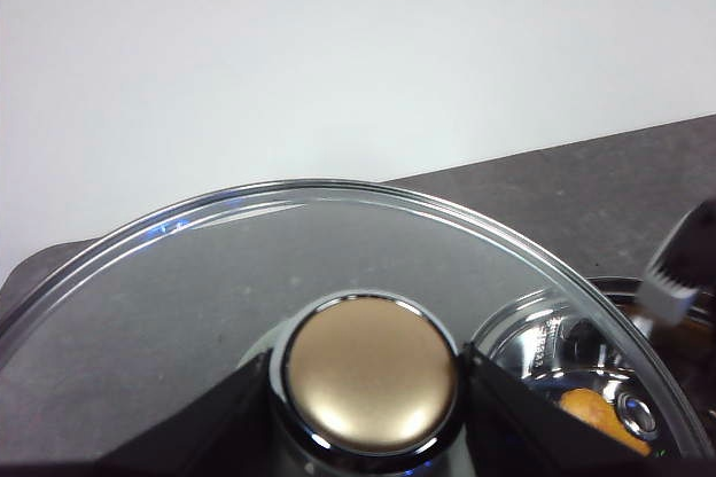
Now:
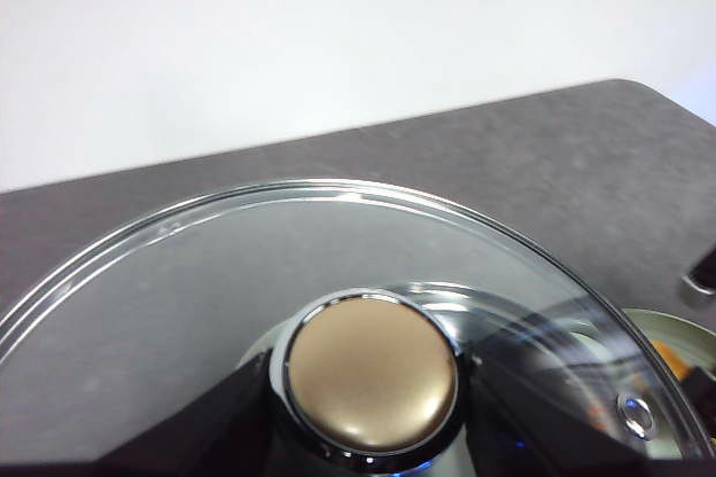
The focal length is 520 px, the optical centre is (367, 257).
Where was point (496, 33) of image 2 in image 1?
[693, 51]
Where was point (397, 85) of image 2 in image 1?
[583, 107]
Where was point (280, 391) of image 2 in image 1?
moved
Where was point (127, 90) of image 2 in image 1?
[344, 123]
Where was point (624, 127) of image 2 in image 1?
out of view
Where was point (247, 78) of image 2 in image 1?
[441, 109]
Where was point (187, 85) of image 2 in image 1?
[391, 117]
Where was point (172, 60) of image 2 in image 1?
[381, 97]
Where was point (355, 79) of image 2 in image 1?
[540, 104]
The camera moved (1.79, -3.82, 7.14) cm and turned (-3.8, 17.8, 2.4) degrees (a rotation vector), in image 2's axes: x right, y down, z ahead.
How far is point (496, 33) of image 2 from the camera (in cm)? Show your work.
Same point in image 1: (693, 51)
Lens distortion: small
Without the rotation = (693, 51) rotated by (3.8, -17.8, -2.4) degrees = (497, 30)
Disparity in y = 30 - 33 = -3 px, too small to triangulate
Estimated depth ≈ 84.8 cm
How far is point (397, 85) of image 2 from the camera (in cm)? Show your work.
Same point in image 1: (583, 107)
Lens distortion: small
Without the rotation = (583, 107) rotated by (3.8, -17.8, -2.4) degrees = (406, 76)
Disparity in x = 406 - 397 = 9 px, too small to triangulate
Estimated depth ≈ 83.6 cm
